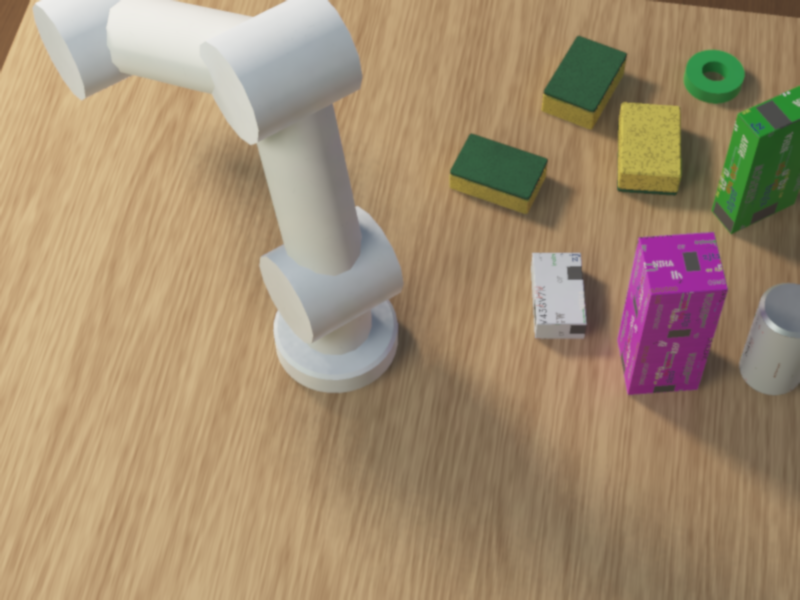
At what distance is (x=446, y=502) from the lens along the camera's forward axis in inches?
60.78

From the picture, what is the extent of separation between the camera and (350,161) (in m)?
1.787

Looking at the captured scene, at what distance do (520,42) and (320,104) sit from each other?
599mm

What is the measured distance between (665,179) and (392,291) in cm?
38.7

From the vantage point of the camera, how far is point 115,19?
141.8 cm

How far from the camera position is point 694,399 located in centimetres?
160.7

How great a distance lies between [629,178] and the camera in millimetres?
1736

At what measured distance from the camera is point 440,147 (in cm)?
179.8

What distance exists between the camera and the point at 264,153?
139.9 cm

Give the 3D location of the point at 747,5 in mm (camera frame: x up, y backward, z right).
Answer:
(544, -2815, 641)

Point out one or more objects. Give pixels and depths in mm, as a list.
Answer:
- box (558, 296): 1644 mm
- sponge (498, 173): 1735 mm

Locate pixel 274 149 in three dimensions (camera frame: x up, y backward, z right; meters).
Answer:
(0.136, -1.383, -0.114)

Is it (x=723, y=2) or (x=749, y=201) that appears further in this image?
(x=723, y=2)

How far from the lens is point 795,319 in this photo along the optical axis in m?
1.517

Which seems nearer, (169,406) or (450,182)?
(169,406)

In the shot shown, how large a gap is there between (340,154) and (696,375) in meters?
0.454

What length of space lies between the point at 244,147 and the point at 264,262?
314 millimetres

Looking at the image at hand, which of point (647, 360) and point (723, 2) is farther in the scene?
point (723, 2)
